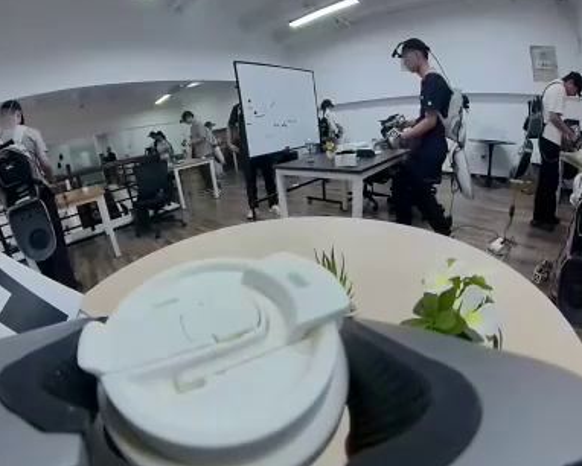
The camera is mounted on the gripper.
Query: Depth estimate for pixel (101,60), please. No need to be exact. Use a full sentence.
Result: The distance between the camera and pixel (101,60) comes out to 1.8 m.
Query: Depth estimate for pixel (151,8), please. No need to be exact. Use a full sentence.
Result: The distance between the camera and pixel (151,8) comes out to 2.0 m.
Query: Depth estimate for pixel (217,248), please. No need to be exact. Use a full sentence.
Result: The distance between the camera and pixel (217,248) comes out to 0.6 m.
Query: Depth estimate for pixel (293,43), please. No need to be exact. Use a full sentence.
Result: The distance between the camera and pixel (293,43) comes out to 3.8 m.
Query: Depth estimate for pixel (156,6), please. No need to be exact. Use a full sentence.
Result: The distance between the camera and pixel (156,6) comes out to 2.0 m.
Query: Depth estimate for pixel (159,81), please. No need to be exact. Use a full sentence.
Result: The distance between the camera and pixel (159,81) comes out to 2.5 m.
